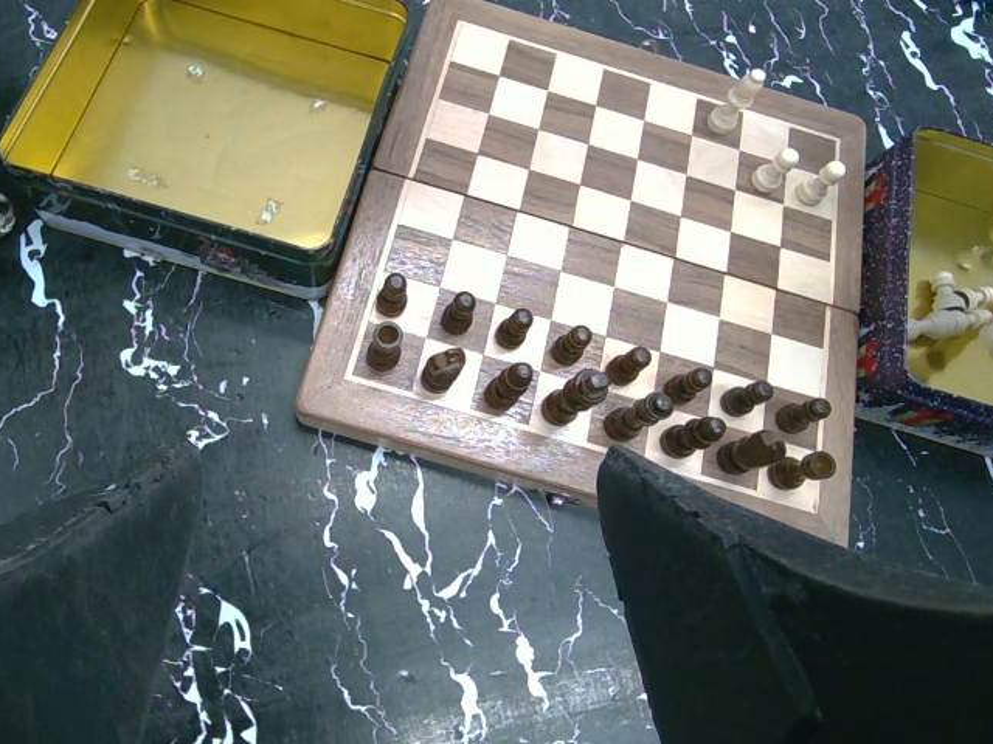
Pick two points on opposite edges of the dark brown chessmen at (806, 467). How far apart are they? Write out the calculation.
Real span ≈ 3.1 cm
Opposite edges: (770, 479), (834, 459)
Span in the image = √((834 − 770)² + (479 − 459)²) = 67 px
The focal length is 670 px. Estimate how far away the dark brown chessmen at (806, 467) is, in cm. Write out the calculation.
Depth = focal length × real span ÷ span in the image = 670 × 3.1 ÷ 67 = 31.0 cm
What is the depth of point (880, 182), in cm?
39.6
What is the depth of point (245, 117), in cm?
39.7
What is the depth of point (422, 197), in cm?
36.8
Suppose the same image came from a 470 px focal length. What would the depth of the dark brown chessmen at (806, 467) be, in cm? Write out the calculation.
Depth = focal length × real span ÷ span in the image = 470 × 3.1 ÷ 67 = 21.7 cm
